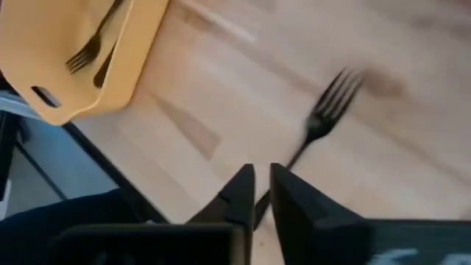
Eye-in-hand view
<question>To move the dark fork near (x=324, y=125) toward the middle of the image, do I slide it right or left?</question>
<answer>left</answer>
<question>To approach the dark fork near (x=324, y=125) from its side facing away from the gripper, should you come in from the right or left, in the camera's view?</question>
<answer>right</answer>
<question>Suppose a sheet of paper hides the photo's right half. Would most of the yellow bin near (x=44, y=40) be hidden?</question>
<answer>no</answer>
